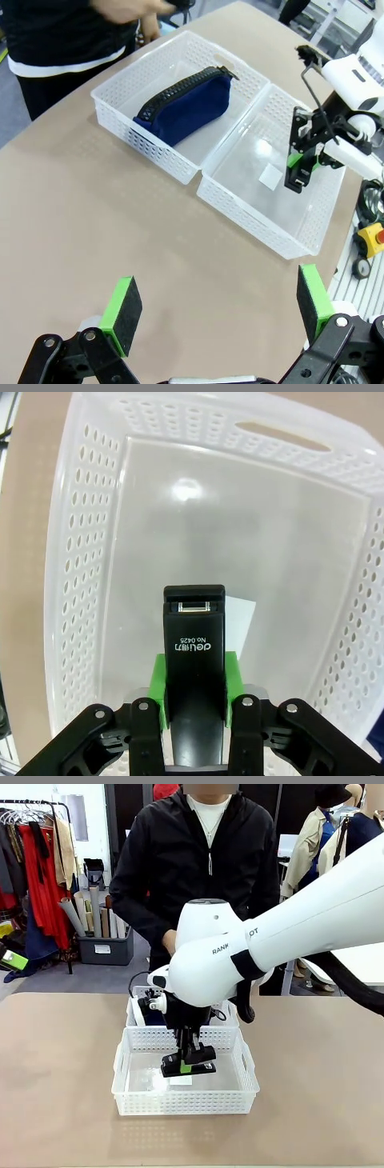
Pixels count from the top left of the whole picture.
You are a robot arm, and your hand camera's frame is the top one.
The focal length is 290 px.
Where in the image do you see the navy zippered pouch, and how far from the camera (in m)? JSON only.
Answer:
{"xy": [187, 106], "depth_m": 0.476}

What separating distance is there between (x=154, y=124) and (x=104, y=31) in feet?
1.03

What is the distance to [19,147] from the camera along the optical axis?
16.81 inches

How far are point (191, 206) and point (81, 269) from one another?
19.6cm

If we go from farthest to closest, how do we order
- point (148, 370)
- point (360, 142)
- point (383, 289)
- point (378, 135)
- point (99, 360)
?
point (378, 135), point (383, 289), point (148, 370), point (360, 142), point (99, 360)

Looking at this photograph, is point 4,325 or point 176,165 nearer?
point 4,325

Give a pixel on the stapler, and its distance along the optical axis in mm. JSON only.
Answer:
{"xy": [300, 164], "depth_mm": 450}

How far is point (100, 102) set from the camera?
42.3 centimetres

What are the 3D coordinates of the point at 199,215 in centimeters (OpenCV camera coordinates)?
(1.2, 3.7, 46.1)

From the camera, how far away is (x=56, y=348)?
0.08m

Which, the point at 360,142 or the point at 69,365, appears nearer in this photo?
the point at 69,365

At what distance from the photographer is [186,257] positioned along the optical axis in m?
0.42

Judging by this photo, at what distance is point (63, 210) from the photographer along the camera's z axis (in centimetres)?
40.5

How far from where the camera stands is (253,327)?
40.1 cm

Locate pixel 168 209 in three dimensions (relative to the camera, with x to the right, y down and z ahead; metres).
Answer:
(-0.037, 0.027, 0.452)

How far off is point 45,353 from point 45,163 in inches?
16.05

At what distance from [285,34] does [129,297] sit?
38.22 inches

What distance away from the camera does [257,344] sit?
0.39 meters

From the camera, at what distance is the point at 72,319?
34.3cm
